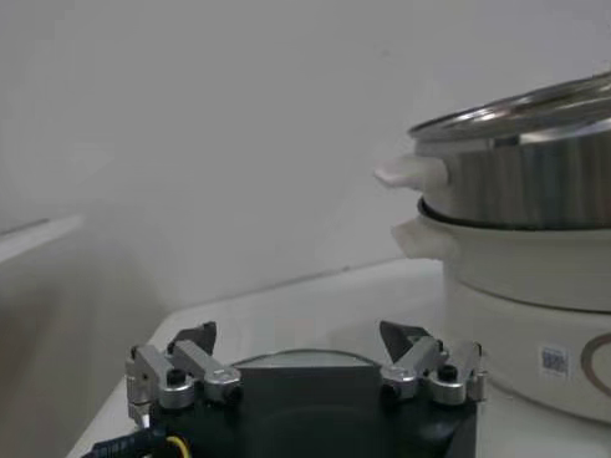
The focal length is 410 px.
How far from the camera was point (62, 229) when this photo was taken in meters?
0.54

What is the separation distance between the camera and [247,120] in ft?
2.11

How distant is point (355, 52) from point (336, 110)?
8.6 centimetres

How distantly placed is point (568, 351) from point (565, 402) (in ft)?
0.13

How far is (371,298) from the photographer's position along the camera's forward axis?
566mm

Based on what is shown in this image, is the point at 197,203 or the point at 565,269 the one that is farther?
the point at 197,203

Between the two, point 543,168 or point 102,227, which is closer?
point 543,168

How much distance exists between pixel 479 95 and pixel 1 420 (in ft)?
3.43

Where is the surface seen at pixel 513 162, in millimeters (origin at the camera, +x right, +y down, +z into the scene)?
(124, -40, 257)

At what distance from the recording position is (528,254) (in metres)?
0.27

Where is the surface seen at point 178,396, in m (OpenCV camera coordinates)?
(-0.048, 0.063, 0.149)

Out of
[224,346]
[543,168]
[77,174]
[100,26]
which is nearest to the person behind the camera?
[543,168]

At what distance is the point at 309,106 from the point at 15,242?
0.44m

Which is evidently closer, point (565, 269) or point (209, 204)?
point (565, 269)

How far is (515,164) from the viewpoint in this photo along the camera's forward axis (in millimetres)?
256

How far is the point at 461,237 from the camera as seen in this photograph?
0.31 metres

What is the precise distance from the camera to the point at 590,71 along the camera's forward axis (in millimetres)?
634

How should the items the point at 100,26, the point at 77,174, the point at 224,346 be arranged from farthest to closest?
the point at 77,174
the point at 100,26
the point at 224,346

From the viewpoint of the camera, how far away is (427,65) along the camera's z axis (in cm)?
63.1

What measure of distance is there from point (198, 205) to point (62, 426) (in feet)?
1.73

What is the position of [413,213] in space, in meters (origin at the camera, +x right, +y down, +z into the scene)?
(0.173, -0.025, 0.678)

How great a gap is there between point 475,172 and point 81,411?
0.82 m

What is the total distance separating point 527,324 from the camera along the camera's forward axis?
0.949 ft
